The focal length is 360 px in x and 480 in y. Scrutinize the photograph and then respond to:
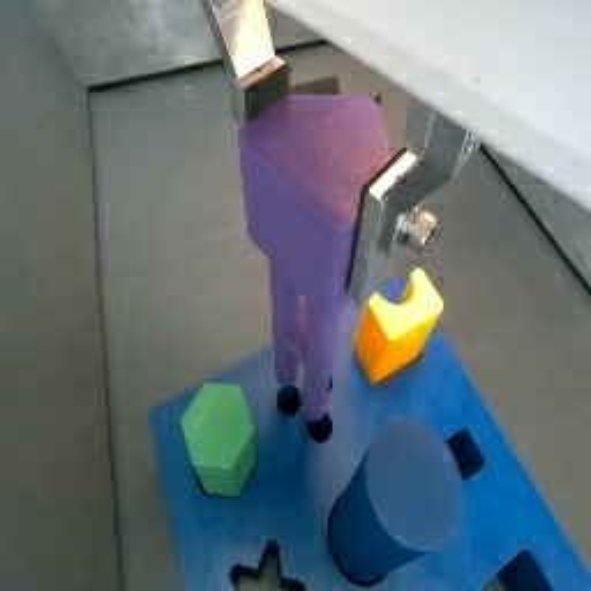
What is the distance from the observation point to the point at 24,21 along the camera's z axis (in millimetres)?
452

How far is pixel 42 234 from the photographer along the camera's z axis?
12.94 inches

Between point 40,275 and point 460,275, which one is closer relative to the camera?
point 40,275

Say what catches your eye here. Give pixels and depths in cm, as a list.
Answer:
- green hexagonal peg (220,435): 20.3 cm

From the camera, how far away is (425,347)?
0.294 meters

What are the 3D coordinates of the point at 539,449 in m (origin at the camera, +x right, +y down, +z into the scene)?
(0.219, 0.099, 0.313)

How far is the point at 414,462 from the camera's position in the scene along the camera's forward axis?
152mm

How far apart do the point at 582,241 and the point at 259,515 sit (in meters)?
0.417

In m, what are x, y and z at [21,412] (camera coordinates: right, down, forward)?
(-0.185, 0.059, 0.248)

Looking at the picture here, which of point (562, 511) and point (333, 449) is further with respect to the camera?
point (562, 511)

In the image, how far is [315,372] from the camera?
0.653 feet

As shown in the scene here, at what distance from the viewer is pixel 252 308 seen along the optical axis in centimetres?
36.2

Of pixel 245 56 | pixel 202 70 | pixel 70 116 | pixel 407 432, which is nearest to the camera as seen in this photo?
pixel 245 56

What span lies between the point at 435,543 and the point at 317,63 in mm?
550

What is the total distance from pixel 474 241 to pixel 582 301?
0.390 feet

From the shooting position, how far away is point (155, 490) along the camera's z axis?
11.14 inches

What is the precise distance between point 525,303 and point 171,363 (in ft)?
1.199

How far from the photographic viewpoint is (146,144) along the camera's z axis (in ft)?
1.518
